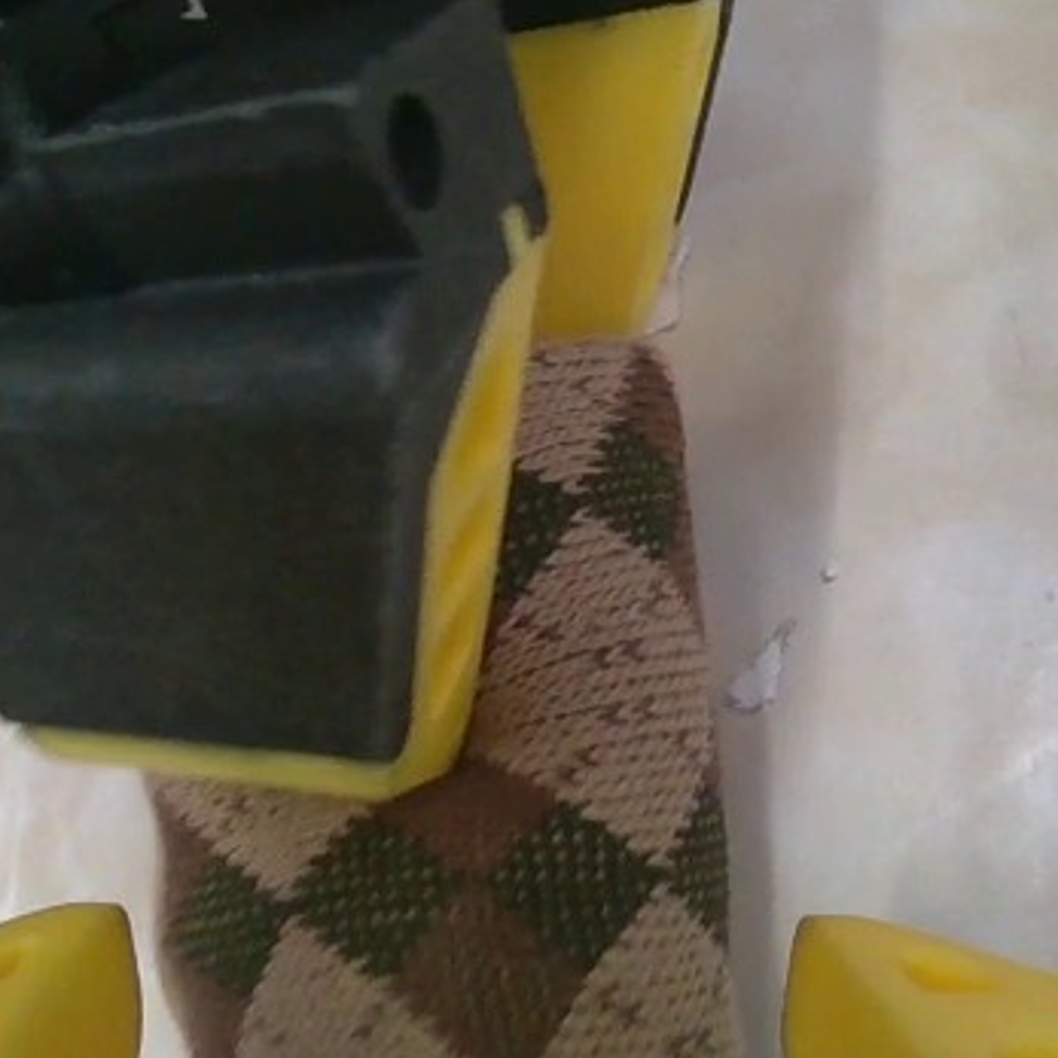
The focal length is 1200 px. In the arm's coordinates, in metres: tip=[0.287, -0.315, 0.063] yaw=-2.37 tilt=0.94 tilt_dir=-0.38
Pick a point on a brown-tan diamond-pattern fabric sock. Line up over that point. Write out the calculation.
Brown-tan diamond-pattern fabric sock: pixel (565, 708)
Spot straight below the gripper: (511, 974)
Error right in the picture ≈ 0.004 m
Error up in the picture ≈ 0.023 m
Picture right, in the arm's axes = (cos(yaw), sin(yaw)) = (cos(-2.37), sin(-2.37)) = (-0.717, -0.697)
Picture up, in the arm's axes = (-sin(yaw), cos(yaw)) = (0.697, -0.717)
Move = error right × picture right + error up × picture up = 0.004 × (-0.717, -0.697) + 0.023 × (0.697, -0.717) = (0.013, -0.019) m
New position = tip + move = (0.287, -0.315) + (0.013, -0.019) = (0.300, -0.334) m
Length of the move = √(0.013² + (-0.019)²) = 0.023 m
Lined up before the move (within 0.02 m)? 0.023 ≥ 0.02, so no
